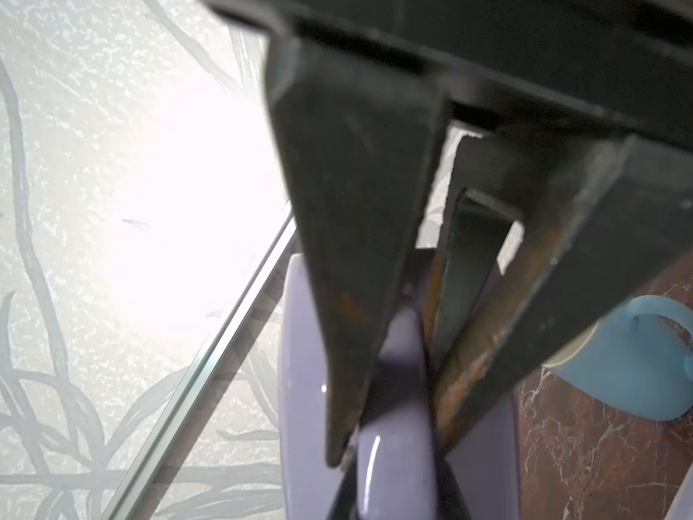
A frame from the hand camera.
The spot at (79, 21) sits 61.5 cm from the camera.
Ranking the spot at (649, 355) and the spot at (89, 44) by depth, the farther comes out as the spot at (89, 44).
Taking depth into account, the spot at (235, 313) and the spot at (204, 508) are 27.6 cm apart.
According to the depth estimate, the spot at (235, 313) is 57.9 cm from the camera.
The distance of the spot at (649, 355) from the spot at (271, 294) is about 48.3 cm.
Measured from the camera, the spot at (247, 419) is 61.0 cm away.
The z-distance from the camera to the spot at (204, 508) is 61.1 cm.
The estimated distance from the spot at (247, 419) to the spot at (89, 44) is 55.3 cm.
